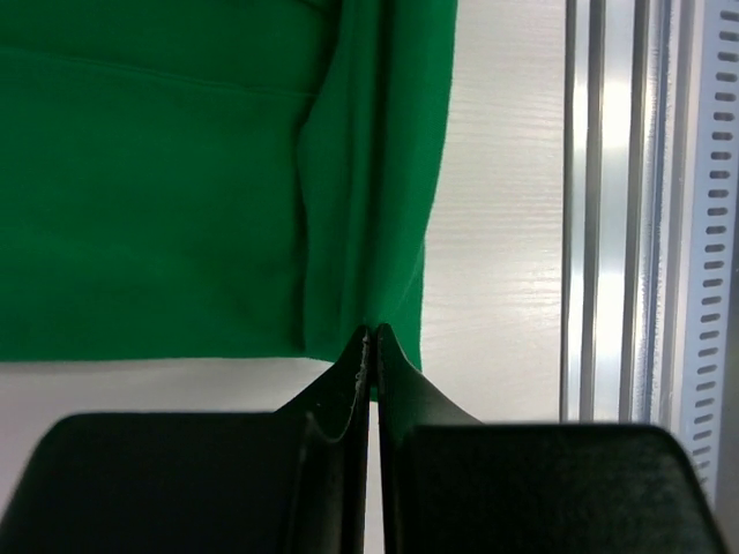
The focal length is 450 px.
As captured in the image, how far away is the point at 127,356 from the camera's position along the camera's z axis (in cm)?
16.8

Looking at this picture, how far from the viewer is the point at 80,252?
6.17 inches

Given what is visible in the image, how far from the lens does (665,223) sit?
25.7 centimetres

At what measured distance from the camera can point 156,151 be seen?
0.529 feet

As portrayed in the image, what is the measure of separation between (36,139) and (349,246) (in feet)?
0.36

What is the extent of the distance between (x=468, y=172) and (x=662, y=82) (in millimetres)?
132

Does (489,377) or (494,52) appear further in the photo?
(489,377)

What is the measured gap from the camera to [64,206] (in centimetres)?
15.3

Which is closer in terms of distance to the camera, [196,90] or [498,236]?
[196,90]

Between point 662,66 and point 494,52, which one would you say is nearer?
point 494,52

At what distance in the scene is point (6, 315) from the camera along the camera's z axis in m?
0.15

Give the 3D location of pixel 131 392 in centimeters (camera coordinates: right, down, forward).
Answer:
(-9.4, 4.4, 17.3)

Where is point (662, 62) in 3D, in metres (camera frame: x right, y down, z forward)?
(0.157, -0.118, 0.245)

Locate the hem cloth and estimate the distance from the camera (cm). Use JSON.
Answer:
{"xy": [370, 290], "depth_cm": 16.2}

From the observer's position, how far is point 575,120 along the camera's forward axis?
230 millimetres

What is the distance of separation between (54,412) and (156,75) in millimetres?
128

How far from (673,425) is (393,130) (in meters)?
0.26

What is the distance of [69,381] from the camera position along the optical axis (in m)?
0.17
